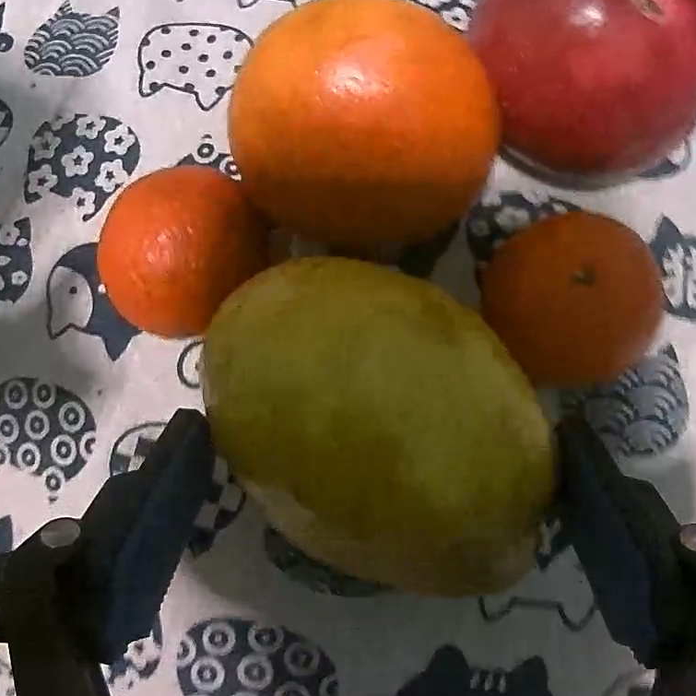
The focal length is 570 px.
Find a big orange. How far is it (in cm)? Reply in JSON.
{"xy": [365, 123], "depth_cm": 11.3}
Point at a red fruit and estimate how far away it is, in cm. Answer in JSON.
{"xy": [590, 44], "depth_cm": 11.6}
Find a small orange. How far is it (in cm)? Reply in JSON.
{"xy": [570, 290], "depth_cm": 11.7}
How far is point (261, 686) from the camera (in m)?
0.11
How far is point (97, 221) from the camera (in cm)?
16.4
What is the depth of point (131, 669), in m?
0.11
